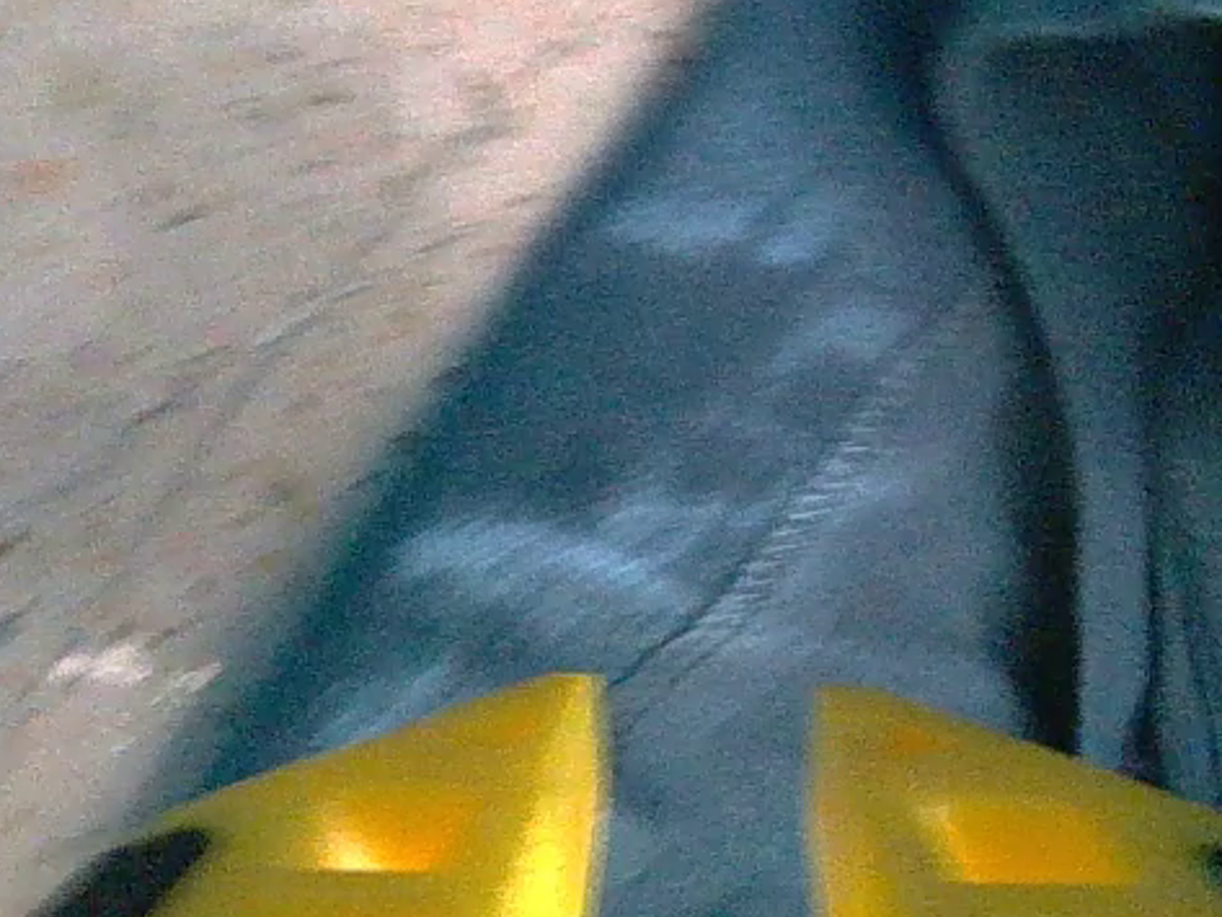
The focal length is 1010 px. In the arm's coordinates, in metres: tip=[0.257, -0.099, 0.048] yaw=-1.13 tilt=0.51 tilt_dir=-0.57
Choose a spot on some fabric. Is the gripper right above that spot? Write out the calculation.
Fabric: pixel (1014, 352)
Spot straight below the gripper: (598, 607)
Error right in the picture ≈ 0.059 m
Error up in the picture ≈ 0.026 m
Picture right, in the arm's axes = (cos(yaw), sin(yaw)) = (cos(-1.13), sin(-1.13)) = (0.427, -0.904)
Picture up, in the arm's axes = (-sin(yaw), cos(yaw)) = (0.904, 0.427)
Move = error right · picture right + error up · picture up = 0.059 · (0.427, -0.904) + 0.026 · (0.904, 0.427) = (0.049, -0.042) m
New position = tip + move = (0.257, -0.099) + (0.049, -0.042) = (0.306, -0.141) m
Length of the move = √(0.049² + (-0.042)²) = 0.065 m
Lined up (within 0.02 m)? 0.065 ≥ 0.02, so no
